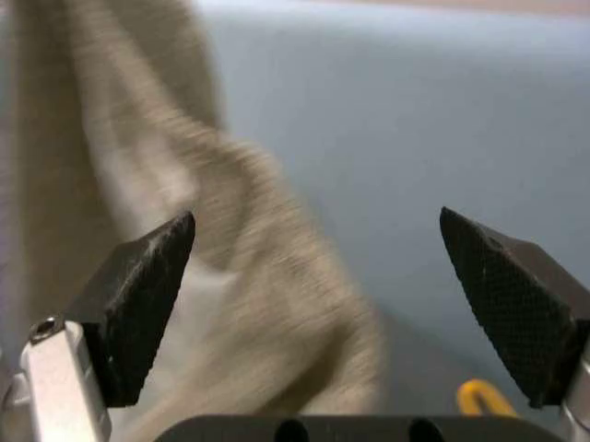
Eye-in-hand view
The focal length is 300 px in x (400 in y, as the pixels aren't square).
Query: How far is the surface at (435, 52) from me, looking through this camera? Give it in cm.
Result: Approximately 41.7 centimetres.
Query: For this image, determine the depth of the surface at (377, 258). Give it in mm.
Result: It's roughly 543 millimetres from the lens.
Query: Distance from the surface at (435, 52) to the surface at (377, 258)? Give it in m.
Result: Roughly 0.263 metres in a straight line.
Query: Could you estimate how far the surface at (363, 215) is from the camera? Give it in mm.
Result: The depth is 540 millimetres.
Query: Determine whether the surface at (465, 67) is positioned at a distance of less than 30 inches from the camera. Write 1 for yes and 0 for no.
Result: 1
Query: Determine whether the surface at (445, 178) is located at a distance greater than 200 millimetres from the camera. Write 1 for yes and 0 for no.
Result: 1
